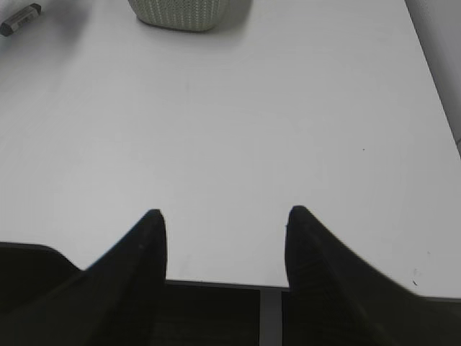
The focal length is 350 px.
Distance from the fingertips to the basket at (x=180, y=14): 16 in.
